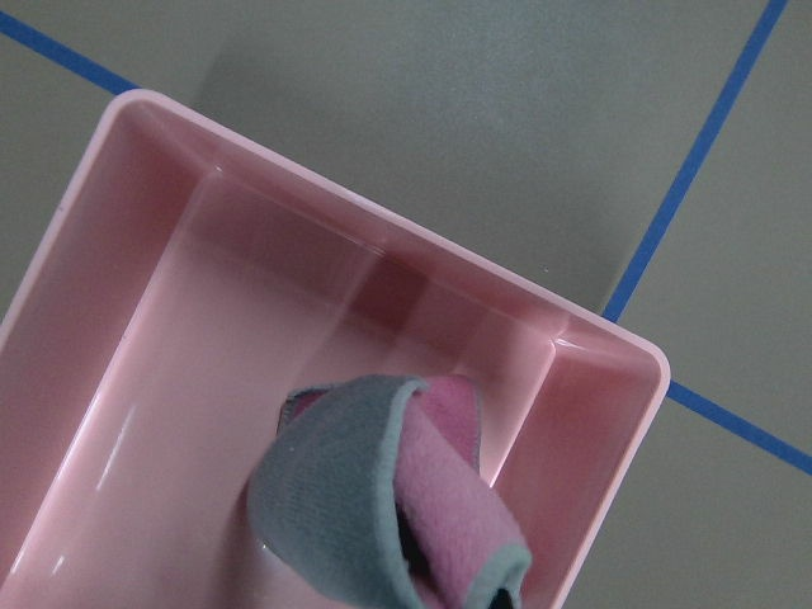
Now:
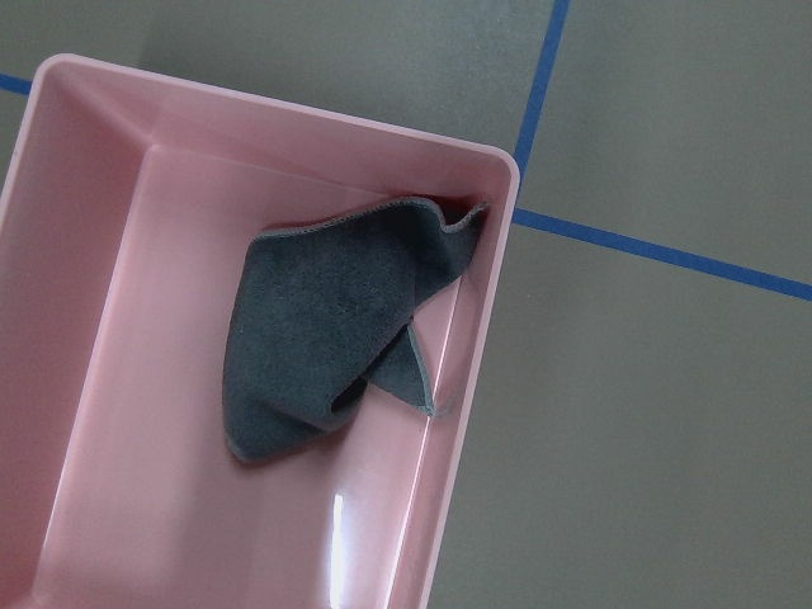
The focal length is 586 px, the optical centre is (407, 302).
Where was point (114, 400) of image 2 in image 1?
[108, 466]
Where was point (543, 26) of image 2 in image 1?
[689, 146]
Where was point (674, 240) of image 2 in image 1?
[759, 417]
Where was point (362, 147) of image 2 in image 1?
[484, 281]
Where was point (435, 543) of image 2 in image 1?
out of view
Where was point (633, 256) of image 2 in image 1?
[714, 425]
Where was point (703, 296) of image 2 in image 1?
[770, 481]
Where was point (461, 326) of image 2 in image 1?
[525, 476]
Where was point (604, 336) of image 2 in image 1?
[662, 503]
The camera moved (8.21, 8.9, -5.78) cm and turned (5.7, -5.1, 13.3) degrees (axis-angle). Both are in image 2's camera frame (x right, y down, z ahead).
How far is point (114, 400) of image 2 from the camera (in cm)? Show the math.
Same point in image 1: (108, 466)
Lens distortion: small
With the camera's turn undone = (108, 466) rotated by (-5.7, 5.1, -13.3) degrees = (212, 582)
Disparity in y = 582 − 400 = 182 px
Pixels from centre = 582 − 302 = 280 px
Depth = (focal length × move down − pixels from centre × move ahead) ÷ disparity = (586 × 8.9 − 280 × (-5.78)) ÷ 182 = (5215.4 − (-1618.4)) ÷ 182 = 6833.8 ÷ 182 = 37.5 cm
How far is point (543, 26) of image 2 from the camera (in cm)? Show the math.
Same point in image 1: (689, 146)
Lens distortion: small
With the camera's turn undone = (689, 146) rotated by (-5.7, 5.1, -13.3) degrees = (709, 134)
Disparity in x = 709 − 543 = 166 px
Pixels from centre = 709 − 407 = 302 px
Depth = (focal length × move right − pixels from centre × move ahead) ÷ disparity = (586 × 8.21 − 302 × (-5.78)) ÷ 166 = (4811.06 − (-1745.56)) ÷ 166 = 6556.62 ÷ 166 = 39.5 cm
